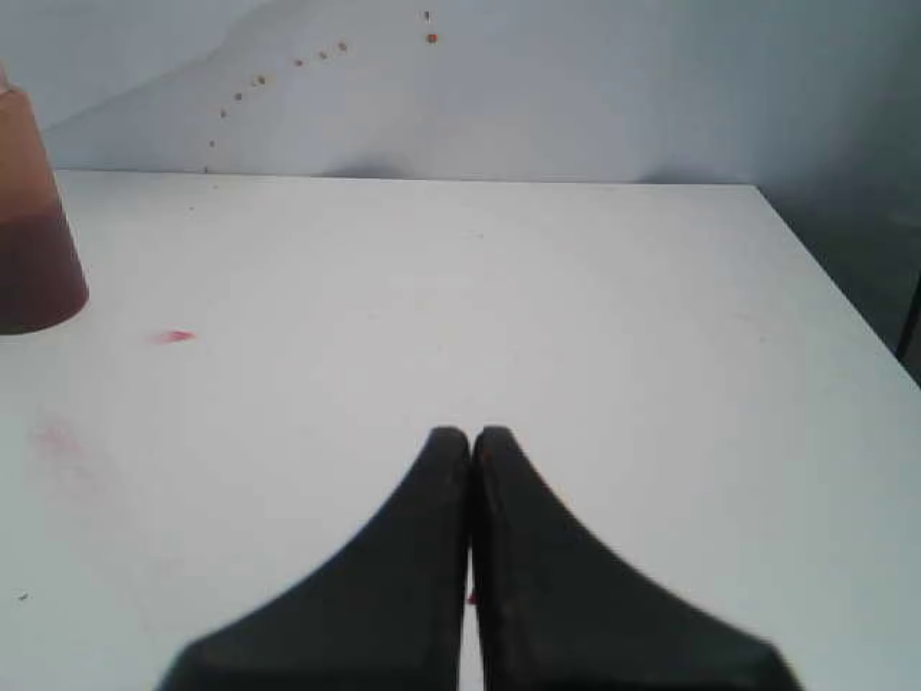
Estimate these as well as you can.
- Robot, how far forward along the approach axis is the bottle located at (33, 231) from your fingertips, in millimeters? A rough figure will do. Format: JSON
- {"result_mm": 317}
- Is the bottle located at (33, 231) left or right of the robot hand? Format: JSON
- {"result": "left"}
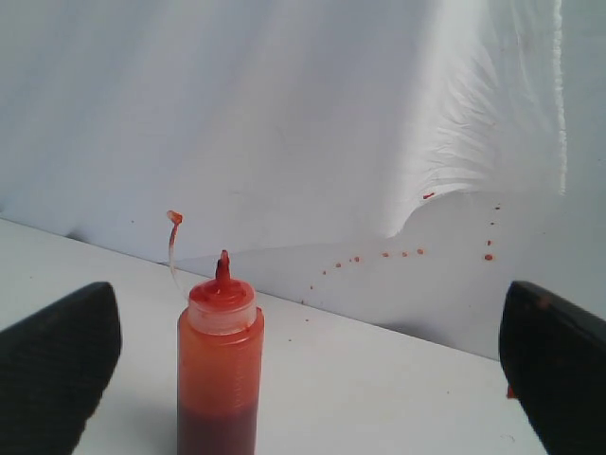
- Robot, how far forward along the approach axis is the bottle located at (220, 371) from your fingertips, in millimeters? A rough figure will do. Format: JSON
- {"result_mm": 197}
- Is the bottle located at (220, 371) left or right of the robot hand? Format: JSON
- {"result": "left"}
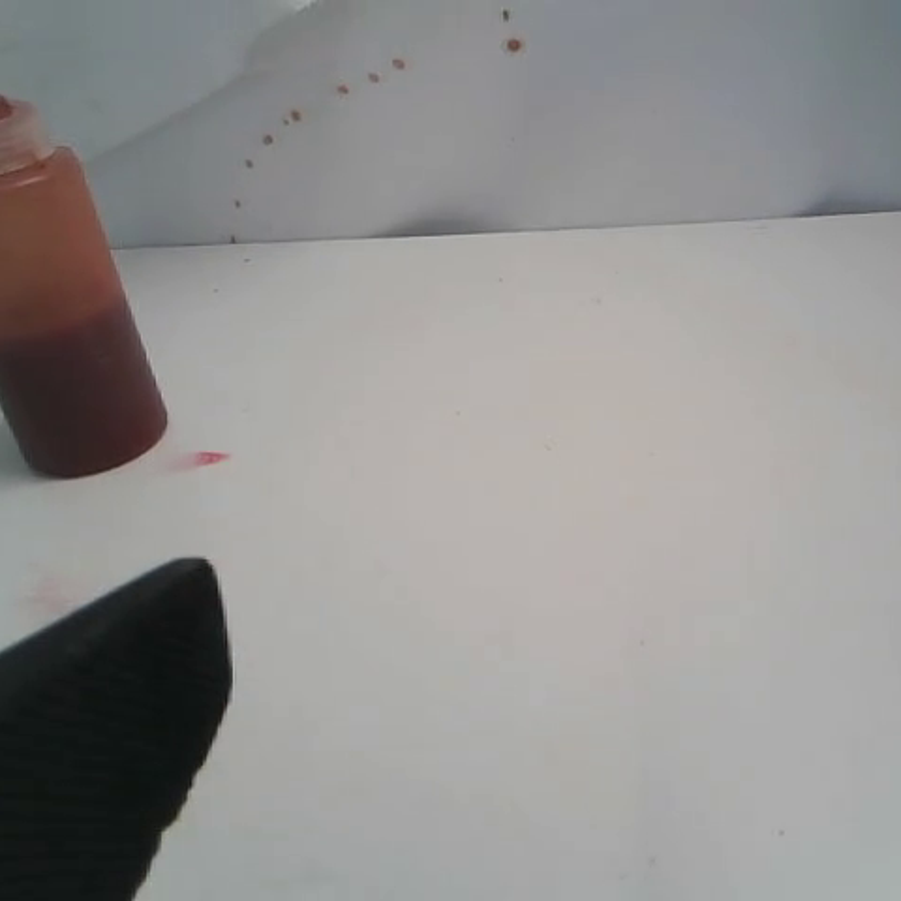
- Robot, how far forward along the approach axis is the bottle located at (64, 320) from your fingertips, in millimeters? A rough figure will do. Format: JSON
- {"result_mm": 318}
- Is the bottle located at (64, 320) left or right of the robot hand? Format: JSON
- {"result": "left"}
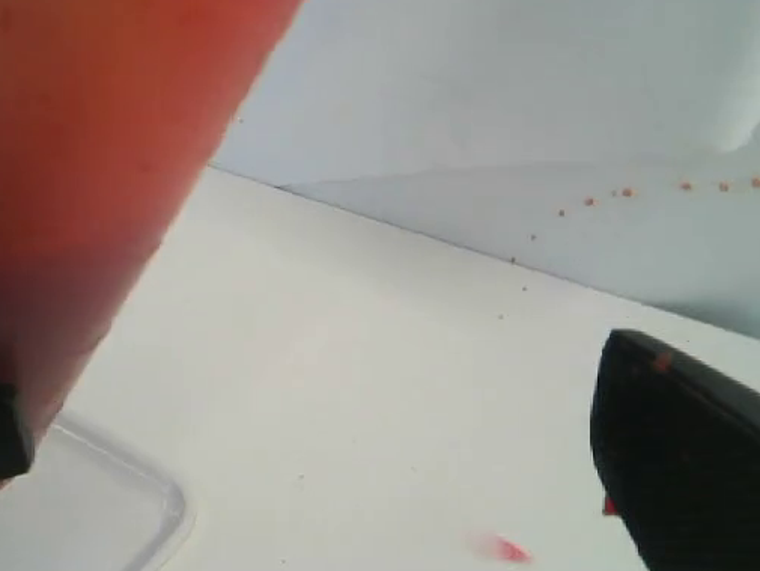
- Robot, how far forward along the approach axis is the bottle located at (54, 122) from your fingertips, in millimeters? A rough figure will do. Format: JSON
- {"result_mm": 9}
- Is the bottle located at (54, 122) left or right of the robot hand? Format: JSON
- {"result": "left"}
